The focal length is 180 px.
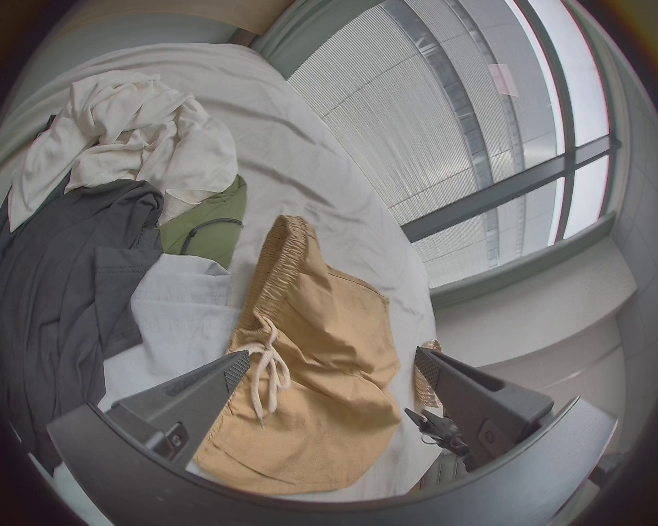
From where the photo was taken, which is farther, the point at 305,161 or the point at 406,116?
the point at 406,116

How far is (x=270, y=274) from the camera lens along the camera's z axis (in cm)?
20.0

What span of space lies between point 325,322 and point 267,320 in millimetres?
71

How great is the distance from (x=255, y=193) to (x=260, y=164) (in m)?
0.08

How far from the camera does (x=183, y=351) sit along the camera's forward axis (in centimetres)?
12.7

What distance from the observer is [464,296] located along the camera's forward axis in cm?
162.2

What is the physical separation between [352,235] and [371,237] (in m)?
0.16

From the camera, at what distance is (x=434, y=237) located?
52.76 inches

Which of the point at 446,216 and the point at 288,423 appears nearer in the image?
the point at 288,423

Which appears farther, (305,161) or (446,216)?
(446,216)

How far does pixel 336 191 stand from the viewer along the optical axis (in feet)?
1.76

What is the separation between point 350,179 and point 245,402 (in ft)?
2.54

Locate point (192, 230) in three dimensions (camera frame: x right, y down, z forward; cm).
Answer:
(-14.2, -3.4, 15.7)

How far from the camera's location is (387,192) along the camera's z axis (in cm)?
118.9

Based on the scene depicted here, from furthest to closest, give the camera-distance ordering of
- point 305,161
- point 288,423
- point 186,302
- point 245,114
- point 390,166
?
point 390,166 > point 305,161 > point 245,114 > point 288,423 > point 186,302

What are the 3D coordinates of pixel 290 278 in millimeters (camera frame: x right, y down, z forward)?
(-45, 18, 207)

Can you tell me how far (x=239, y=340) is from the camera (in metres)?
0.18

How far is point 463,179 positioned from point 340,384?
4.712ft

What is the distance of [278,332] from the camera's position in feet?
0.63

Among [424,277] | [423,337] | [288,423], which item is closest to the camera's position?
[288,423]

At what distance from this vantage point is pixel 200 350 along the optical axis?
5.66 inches

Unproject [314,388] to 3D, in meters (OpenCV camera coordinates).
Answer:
(-0.020, 0.185, 0.228)

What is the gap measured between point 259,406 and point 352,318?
0.26 metres
